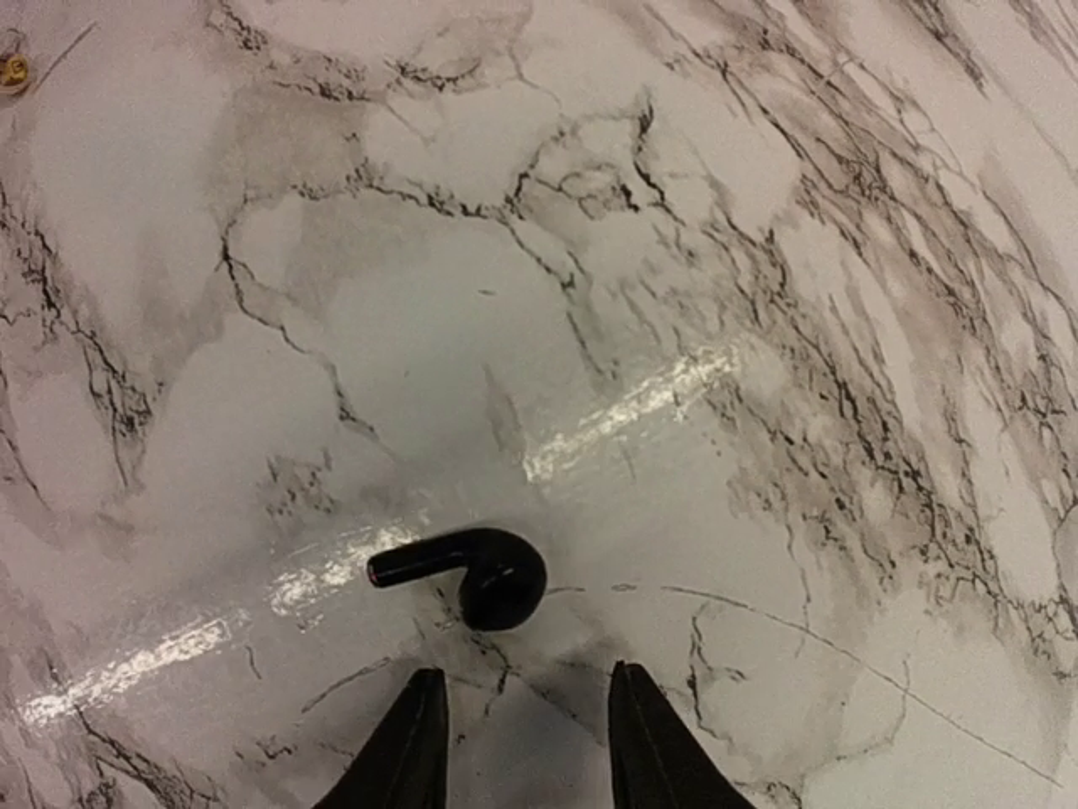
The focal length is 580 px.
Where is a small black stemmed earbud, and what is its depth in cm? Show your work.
Pixel: (502, 585)
Edge pixels: (409, 544), (538, 601)
Apparent size = √((538 − 409)² + (601 − 544)²) = 141 px
Actual size ≈ 2.6 cm
Distance from the camera = focal length × actual size / apparent size = 580 × 2.6 / 141 = 10.7 cm
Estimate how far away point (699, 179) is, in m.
0.12
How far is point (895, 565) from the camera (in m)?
0.11
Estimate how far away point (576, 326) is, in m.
0.11
